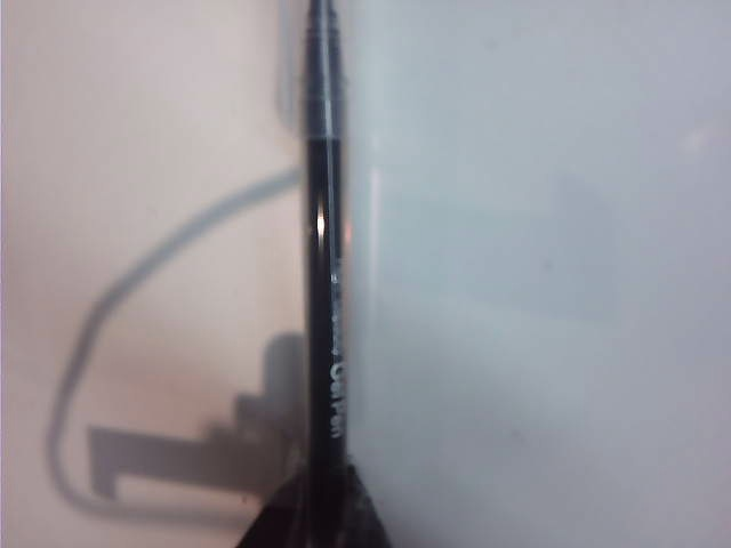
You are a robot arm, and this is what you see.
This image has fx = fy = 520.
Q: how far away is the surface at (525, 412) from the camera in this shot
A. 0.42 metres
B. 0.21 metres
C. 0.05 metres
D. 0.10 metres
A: D.
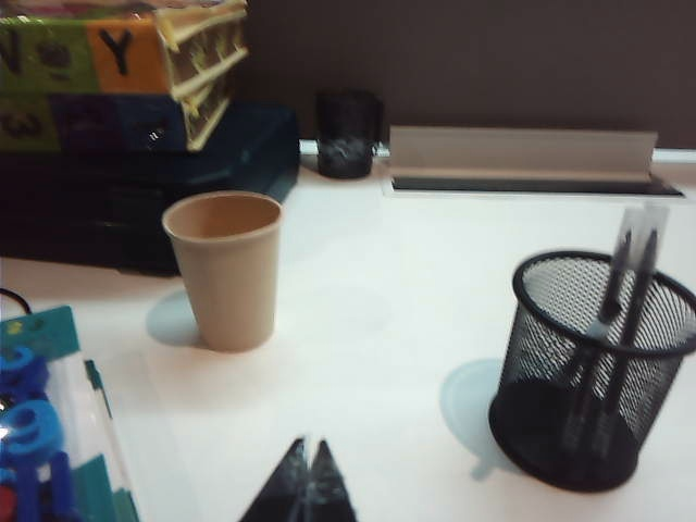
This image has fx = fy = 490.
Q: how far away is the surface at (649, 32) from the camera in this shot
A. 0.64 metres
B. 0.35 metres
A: A.
